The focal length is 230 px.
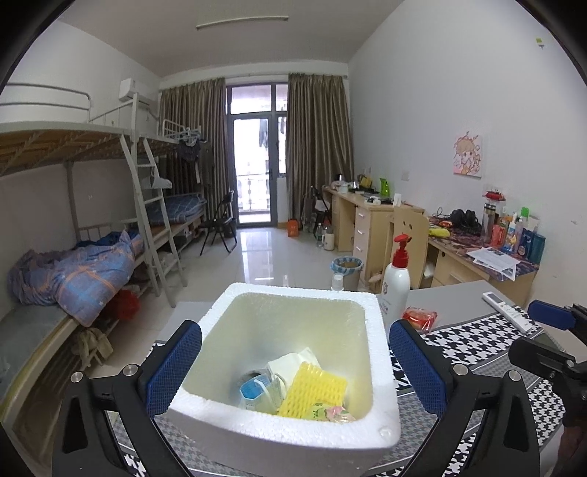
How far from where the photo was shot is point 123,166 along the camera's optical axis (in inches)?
90.33

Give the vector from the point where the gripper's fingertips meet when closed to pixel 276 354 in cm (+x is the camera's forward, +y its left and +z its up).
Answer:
(14.8, 2.6, -9.6)

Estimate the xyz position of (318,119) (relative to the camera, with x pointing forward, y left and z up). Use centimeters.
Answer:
(323.2, -37.2, 224.5)

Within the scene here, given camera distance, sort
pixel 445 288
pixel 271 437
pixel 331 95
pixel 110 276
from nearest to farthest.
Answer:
pixel 271 437 → pixel 445 288 → pixel 110 276 → pixel 331 95

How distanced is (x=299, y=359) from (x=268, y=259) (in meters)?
2.42

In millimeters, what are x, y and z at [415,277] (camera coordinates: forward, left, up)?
(1124, -662, -121)

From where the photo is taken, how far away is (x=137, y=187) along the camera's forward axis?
131.4 cm

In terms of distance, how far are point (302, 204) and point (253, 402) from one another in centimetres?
366.3

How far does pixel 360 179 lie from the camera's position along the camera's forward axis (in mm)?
2915

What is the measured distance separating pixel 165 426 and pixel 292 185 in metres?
3.66

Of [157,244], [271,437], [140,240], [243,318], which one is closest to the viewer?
[271,437]

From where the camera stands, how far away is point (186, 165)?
3.27 m

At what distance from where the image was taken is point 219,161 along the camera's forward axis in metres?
3.33

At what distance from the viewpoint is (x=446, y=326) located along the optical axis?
15.60 inches

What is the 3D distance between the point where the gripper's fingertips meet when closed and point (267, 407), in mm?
121

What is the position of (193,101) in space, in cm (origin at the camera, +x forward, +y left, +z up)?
(288.4, 174.6, 261.8)

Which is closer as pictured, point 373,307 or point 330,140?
point 373,307

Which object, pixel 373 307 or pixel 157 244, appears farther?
pixel 157 244

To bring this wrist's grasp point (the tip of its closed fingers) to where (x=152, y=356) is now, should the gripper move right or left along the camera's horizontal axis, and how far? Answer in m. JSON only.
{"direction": "left", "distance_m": 0.059}

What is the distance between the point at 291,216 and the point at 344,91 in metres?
2.45

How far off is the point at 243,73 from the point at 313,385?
4268mm

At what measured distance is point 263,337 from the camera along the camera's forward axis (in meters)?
0.27

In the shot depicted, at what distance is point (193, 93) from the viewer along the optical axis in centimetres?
282.9

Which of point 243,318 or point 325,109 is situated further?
point 325,109

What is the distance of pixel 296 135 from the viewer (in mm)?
3315

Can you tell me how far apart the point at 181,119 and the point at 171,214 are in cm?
182.1

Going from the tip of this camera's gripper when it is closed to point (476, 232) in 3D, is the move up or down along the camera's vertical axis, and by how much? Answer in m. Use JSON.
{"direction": "up", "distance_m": 0.172}
